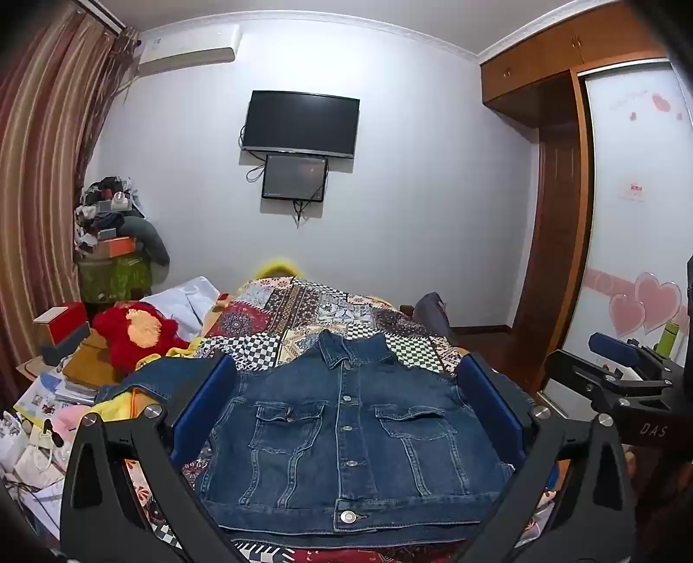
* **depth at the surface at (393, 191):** 1.80 m
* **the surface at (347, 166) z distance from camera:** 1.71 m
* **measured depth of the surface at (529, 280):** 2.05 m
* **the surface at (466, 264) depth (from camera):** 2.06 m
